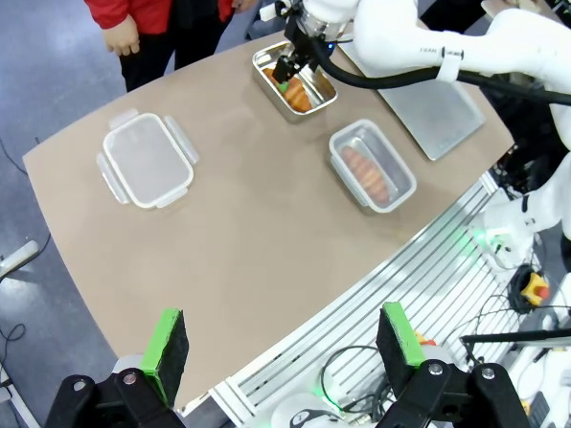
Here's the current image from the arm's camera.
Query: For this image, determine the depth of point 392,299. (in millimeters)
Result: about 834 millimeters
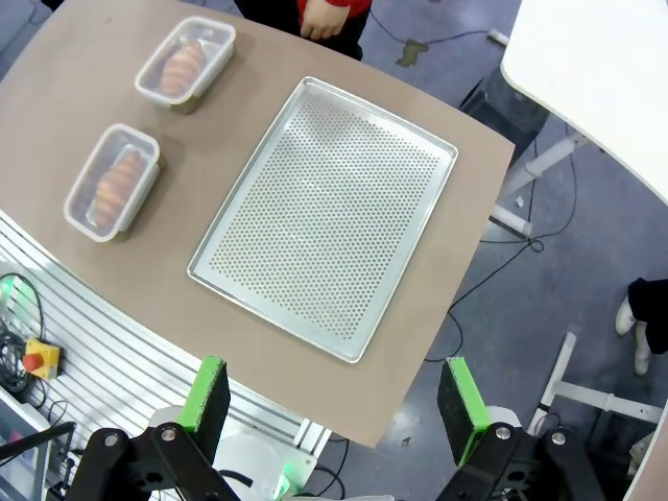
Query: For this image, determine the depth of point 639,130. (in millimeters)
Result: about 673 millimeters
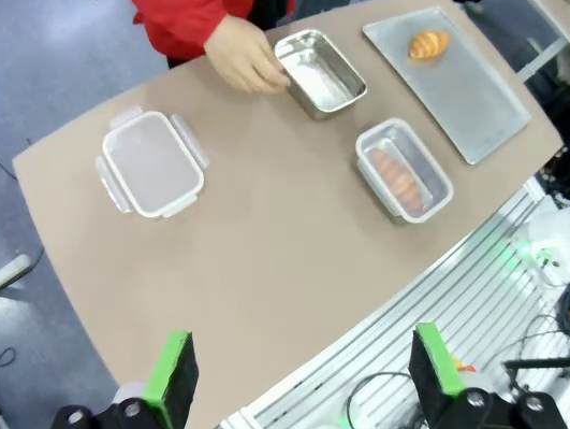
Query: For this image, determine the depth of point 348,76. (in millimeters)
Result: about 752 millimeters
